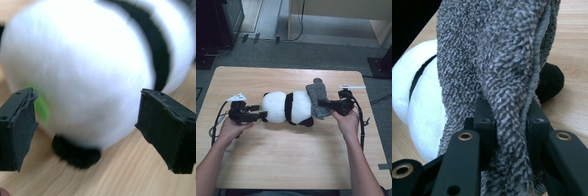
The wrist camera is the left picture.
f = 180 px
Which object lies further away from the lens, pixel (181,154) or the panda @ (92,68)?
The panda @ (92,68), it's more distant.

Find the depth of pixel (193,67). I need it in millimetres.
About 537 millimetres from the camera.

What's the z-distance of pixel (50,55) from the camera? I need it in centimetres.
11.4 centimetres from the camera.

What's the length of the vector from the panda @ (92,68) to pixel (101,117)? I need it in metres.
0.037 metres or so.

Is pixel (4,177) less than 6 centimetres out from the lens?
No

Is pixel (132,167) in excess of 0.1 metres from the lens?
Yes

